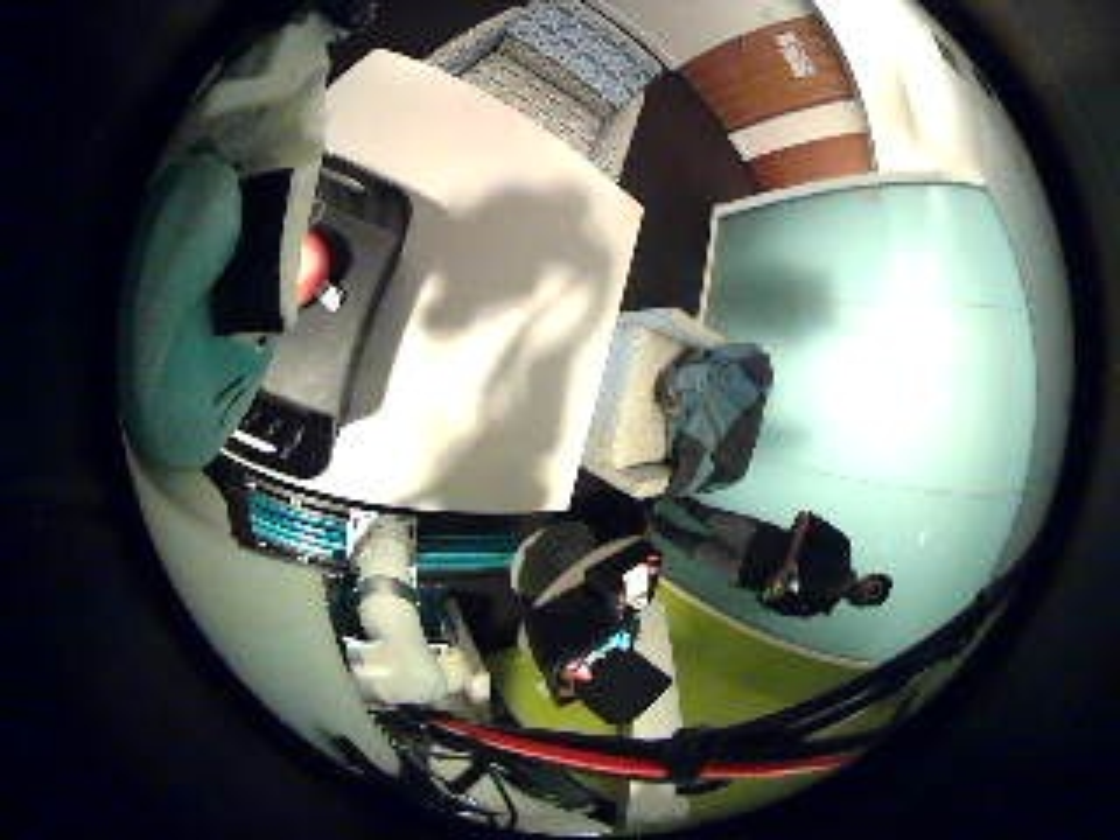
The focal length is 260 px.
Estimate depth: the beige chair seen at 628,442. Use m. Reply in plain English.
1.138 m or so.
